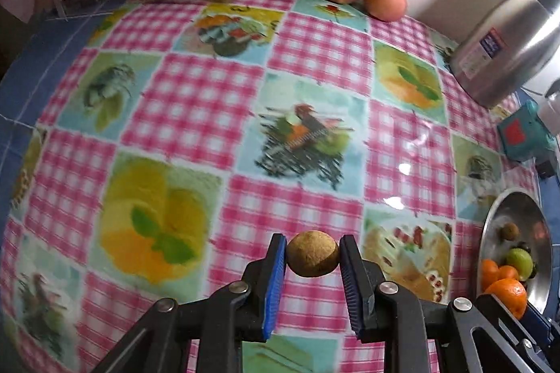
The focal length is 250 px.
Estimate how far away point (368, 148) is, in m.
0.248
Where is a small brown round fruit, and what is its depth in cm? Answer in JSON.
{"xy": [311, 253], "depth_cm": 10.0}
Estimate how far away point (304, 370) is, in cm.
16.3
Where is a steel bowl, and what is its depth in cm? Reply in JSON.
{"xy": [514, 205], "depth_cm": 26.6}
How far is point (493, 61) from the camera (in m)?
0.266
